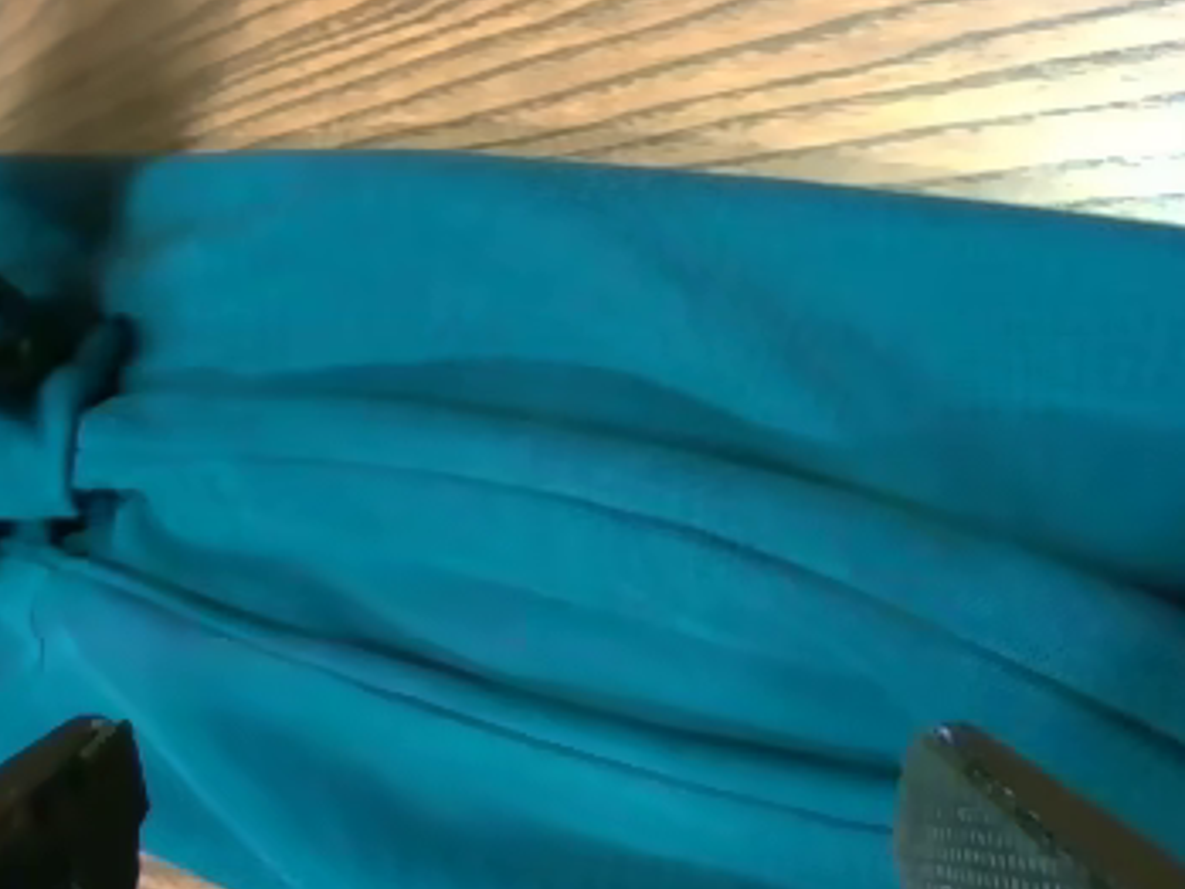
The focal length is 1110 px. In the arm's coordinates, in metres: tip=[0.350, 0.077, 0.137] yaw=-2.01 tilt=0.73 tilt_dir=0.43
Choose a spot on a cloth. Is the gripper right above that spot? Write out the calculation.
Cloth: pixel (803, 449)
Where the gripper would land: (920, 580)
Gap right in the image ~ -0.024 m
Gap up in the image ~ 0.023 m
Image right, in the arm's axes = (cos(yaw), sin(yaw)) = (cos(-2.01), sin(-2.01)) = (-0.425, -0.905)
Image up, in the arm's axes = (-sin(yaw), cos(yaw)) = (0.905, -0.425)
Move = gap right * image right + gap up * image up = -0.024 * (-0.425, -0.905) + 0.023 * (0.905, -0.425) = (0.031, 0.012) m
Target = tip + move = (0.350, 0.077) + (0.031, 0.012) = (0.381, 0.089) m
Length of the move = sqrt(0.031**2 + 0.012**2) = 0.033 m
Lined up (within 0.02 m)? 0.033 >= 0.02, so no
